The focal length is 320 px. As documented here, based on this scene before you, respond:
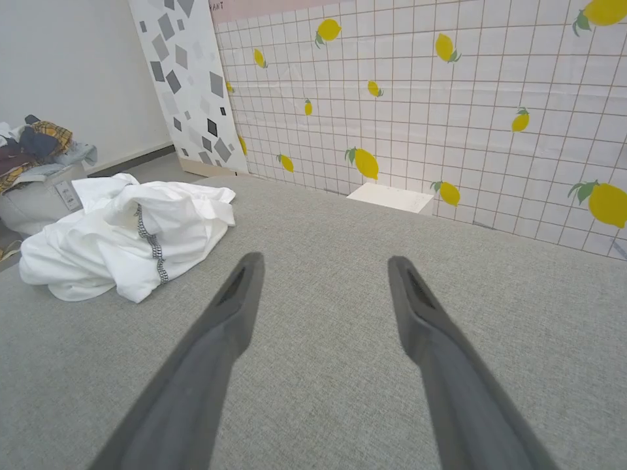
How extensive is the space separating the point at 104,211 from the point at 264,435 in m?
0.241

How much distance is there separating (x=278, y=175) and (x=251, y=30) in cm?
49.5

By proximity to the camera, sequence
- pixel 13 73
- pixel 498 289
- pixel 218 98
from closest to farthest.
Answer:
pixel 498 289 < pixel 218 98 < pixel 13 73

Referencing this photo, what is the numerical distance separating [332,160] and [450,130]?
389 mm

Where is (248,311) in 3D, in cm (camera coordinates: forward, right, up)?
(9.0, -1.8, -2.2)

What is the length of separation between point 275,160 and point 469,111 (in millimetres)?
710

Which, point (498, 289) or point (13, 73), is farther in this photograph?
point (13, 73)

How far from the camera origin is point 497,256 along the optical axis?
30.9 centimetres

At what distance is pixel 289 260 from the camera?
0.330m

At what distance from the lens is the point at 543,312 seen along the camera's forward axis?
0.241 meters

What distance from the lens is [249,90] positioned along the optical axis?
1135 millimetres

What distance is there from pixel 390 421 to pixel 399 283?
13.1cm

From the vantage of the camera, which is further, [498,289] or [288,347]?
[498,289]

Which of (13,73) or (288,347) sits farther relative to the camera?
(13,73)

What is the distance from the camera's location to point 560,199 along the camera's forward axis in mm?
708

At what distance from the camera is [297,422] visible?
19.2 cm

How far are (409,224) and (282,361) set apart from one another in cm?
22.1

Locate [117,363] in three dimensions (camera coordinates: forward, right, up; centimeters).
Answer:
(24.8, -15.2, -10.0)

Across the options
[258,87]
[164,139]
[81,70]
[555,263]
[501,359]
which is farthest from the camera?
[164,139]

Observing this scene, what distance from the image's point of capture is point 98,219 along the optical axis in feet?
0.955

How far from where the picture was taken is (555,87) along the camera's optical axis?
24.44 inches

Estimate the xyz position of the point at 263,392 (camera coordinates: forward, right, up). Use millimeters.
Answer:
(211, -32, -103)

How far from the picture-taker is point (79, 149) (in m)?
1.298
